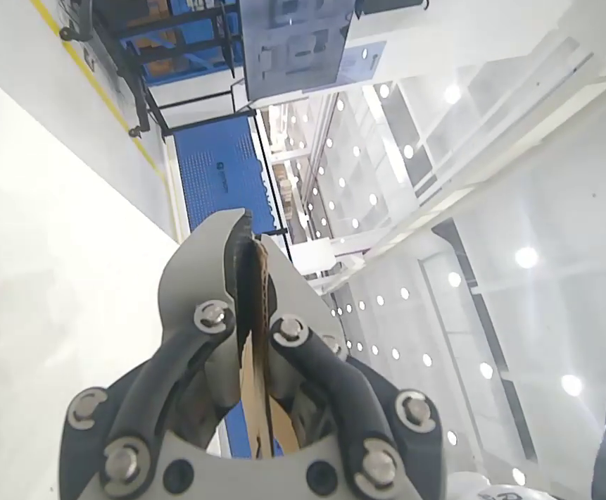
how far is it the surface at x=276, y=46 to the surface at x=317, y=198 4.40 metres
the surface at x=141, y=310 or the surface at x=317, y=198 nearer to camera the surface at x=141, y=310
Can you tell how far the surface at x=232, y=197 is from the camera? 3.72 metres
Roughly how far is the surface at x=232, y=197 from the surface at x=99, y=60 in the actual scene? 1.88 metres
